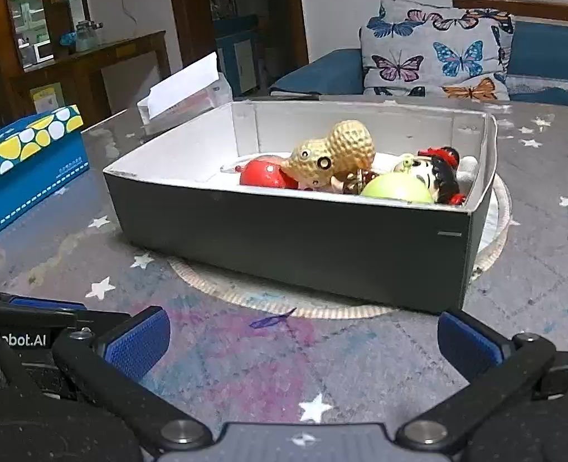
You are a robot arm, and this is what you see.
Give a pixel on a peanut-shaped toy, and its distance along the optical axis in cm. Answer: <331, 153>, 30.3 centimetres
